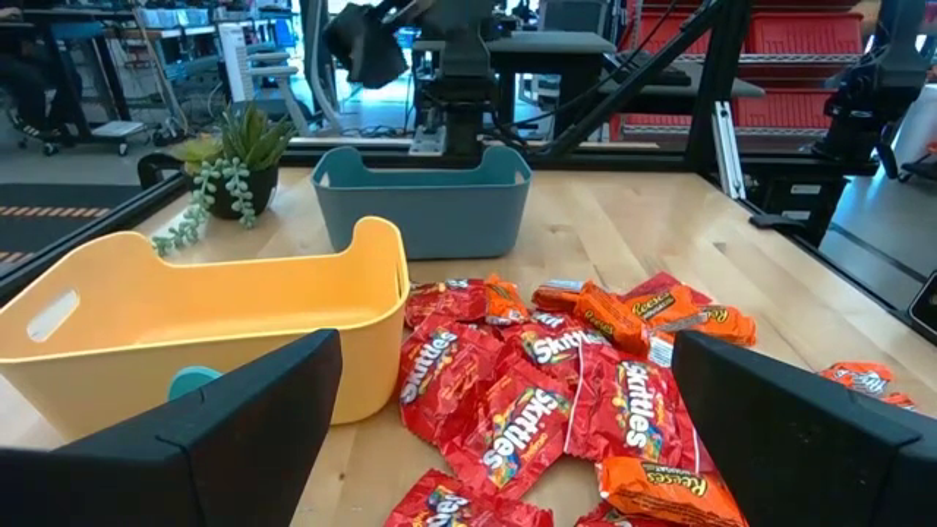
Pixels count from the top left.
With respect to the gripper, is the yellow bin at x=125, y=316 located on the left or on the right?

left

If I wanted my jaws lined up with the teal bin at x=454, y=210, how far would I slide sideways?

0.028 meters to the left

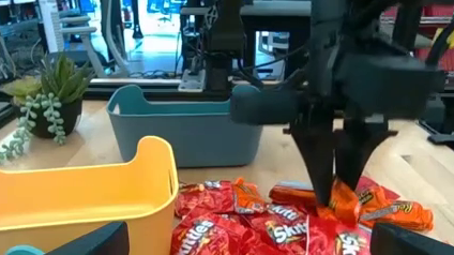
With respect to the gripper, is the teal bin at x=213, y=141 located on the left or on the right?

left

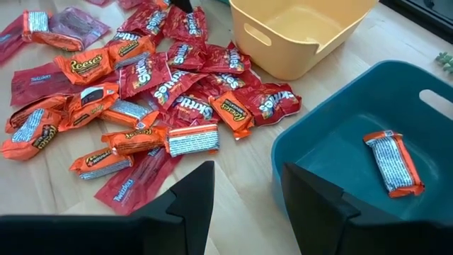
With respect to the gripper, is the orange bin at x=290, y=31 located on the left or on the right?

right

